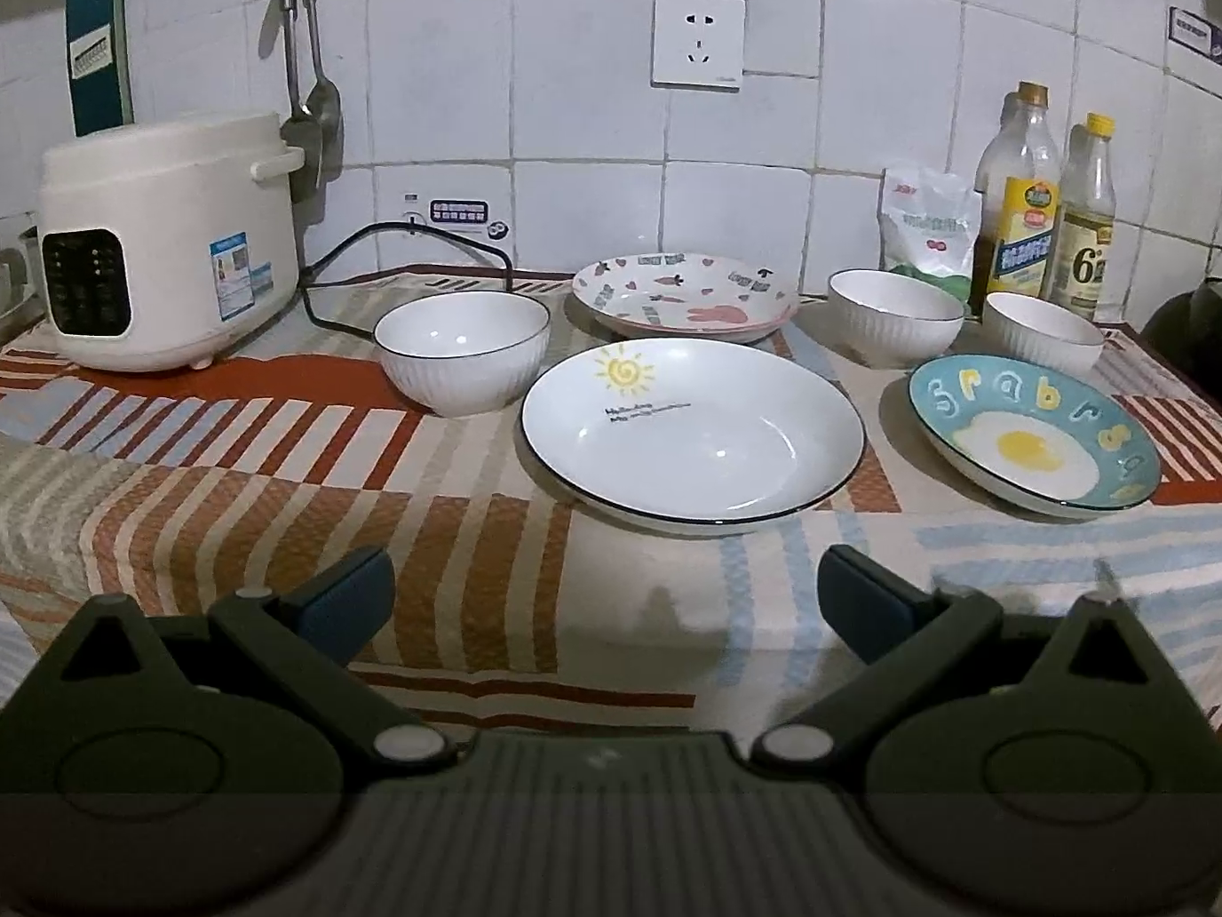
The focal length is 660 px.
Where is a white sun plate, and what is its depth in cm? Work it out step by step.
Pixel: (694, 438)
Endpoints: (519, 436), (867, 436)
Span in the image = 867 - 519 = 348 px
Real span ~ 19.9 cm
Distance = focal length * real span / span in the image = 660 * 19.9 / 348 = 37.7 cm
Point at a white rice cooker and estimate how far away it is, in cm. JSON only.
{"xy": [170, 243], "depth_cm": 42.7}
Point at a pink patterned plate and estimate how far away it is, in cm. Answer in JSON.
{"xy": [685, 294], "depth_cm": 63.3}
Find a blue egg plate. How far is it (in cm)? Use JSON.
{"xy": [1034, 446], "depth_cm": 39.6}
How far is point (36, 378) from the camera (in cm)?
47.4
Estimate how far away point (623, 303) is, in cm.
60.9
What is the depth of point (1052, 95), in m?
0.543
